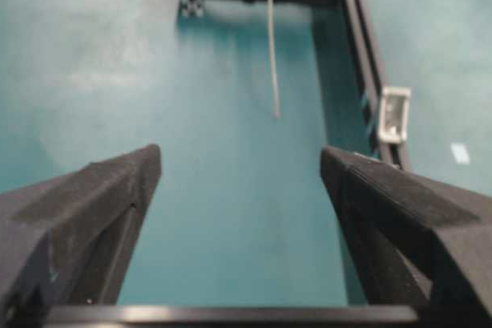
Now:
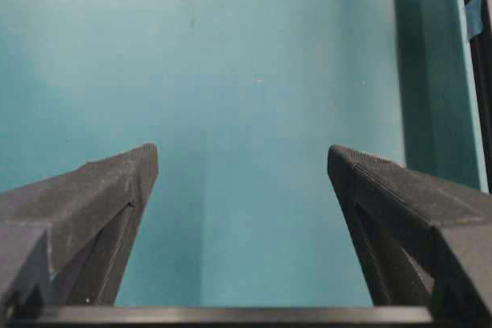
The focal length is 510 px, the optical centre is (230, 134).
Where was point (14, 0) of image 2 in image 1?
[79, 158]
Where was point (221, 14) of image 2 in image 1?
[215, 167]
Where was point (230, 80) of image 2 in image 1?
[221, 207]
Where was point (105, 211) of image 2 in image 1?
on the gripper
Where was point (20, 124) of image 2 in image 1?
hidden
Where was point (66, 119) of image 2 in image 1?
hidden
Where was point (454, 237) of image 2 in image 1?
on the gripper
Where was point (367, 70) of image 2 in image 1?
[312, 200]
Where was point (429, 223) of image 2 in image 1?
on the gripper
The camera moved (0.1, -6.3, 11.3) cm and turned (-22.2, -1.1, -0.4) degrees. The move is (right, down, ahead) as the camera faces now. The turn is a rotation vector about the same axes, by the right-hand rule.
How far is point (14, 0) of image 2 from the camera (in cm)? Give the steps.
Match in image 1: (79, 158)
Lens distortion: small
Without the rotation = (79, 158) rotated by (22.2, 1.1, 0.4) degrees = (82, -47)
Parallax in x = 82 − 14 = 68 px
Pixels from centre = 82 − 230 = -148 px
Depth = (focal length × move right − pixels from centre × move ahead) / parallax = (510 × 0.1 − (-148) × 11.3) / 68 = (51 − (-1672.4)) / 68 = 1723.4 / 68 = 25.3 cm
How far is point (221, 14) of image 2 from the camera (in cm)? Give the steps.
Match in image 1: (215, 167)
Lens distortion: small
Without the rotation = (215, 167) rotated by (22.2, 1.1, 0.4) degrees = (225, -37)
Parallax in y = -37 − 14 = -51 px
Pixels from centre = -37 − 134 = -171 px
Depth = (focal length × move down − pixels from centre × move ahead) / parallax = (510 × (-6.3) − (-171) × 11.3) / (-51) = (-3213 − (-1932.3)) / (-51) = -1280.7 / (-51) = 25.1 cm
